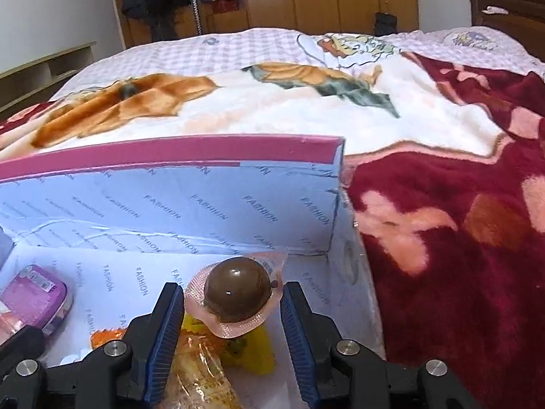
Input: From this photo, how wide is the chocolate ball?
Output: 27 mm
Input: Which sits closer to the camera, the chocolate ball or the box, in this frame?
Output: the chocolate ball
